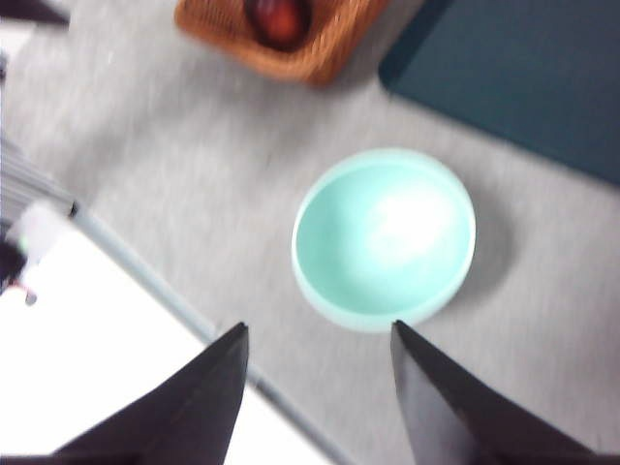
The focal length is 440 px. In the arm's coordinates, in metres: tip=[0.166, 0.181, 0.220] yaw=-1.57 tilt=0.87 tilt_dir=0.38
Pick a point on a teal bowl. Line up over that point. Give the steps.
Teal bowl: pixel (385, 237)
Spot straight below the gripper: (437, 390)
Offset right in the image ≈ -0.027 m
Offset up in the image ≈ 0.111 m
Image right, in the arm's axes = (cos(yaw), sin(yaw)) = (cos(-1.57), sin(-1.57)) = (0.001, -1.000)
Image up, in the arm's axes = (-sin(yaw), cos(yaw)) = (1.000, 0.001)
Move = offset right * image right + offset up * image up = -0.027 * (0.001, -1.000) + 0.111 * (1.000, 0.001) = (0.111, 0.027) m
New position = tip + move = (0.166, 0.181) + (0.111, 0.027) = (0.277, 0.208) m
Length of the move = sqrt(0.111^2 + 0.027^2) = 0.114 m
Lined up before the move (within 0.02 m)? 0.114 >= 0.02, so no
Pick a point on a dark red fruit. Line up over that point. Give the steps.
Dark red fruit: pixel (279, 17)
Spot straight below the gripper: (437, 390)
Offset right in the image ≈ -0.096 m
Offset up in the image ≈ 0.310 m
Image right, in the arm's axes = (cos(yaw), sin(yaw)) = (cos(-1.57), sin(-1.57)) = (0.001, -1.000)
Image up, in the arm's axes = (-sin(yaw), cos(yaw)) = (1.000, 0.001)
Move = offset right * image right + offset up * image up = -0.096 * (0.001, -1.000) + 0.310 * (1.000, 0.001) = (0.310, 0.096) m
New position = tip + move = (0.166, 0.181) + (0.310, 0.096) = (0.476, 0.277) m
Length of the move = sqrt(0.310^2 + 0.096^2) = 0.325 m
Lined up before the move (within 0.02 m)? 0.325 >= 0.02, so no
